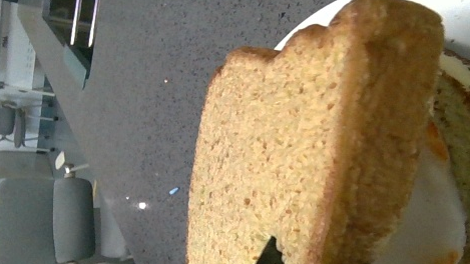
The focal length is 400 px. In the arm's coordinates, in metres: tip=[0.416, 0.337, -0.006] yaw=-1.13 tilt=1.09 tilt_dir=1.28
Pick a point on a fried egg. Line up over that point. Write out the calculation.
Fried egg: at (432, 220)
Going straight down, the gripper lands at: (468, 230)
Offset right in the image ≈ 0.012 m, ignoring height (the point only appears left of the landing spot because of the viewpoint)
Offset up in the image ≈ 0.006 m
Image right, in the arm's axes = (cos(yaw), sin(yaw)) = (cos(-1.13), sin(-1.13)) = (0.427, -0.904)
Image up, in the arm's axes = (-sin(yaw), cos(yaw)) = (0.904, 0.427)
Move = offset right · image right + offset up · image up = 0.012 · (0.427, -0.904) + 0.006 · (0.904, 0.427) = (0.011, -0.008) m
Goal = tip + move = (0.416, 0.337) + (0.011, -0.008) = (0.427, 0.329) m
Length of the move = √(0.011² + (-0.008)²) = 0.014 m
Lined up already (within 0.02 m)? 0.014 < 0.02, so yes
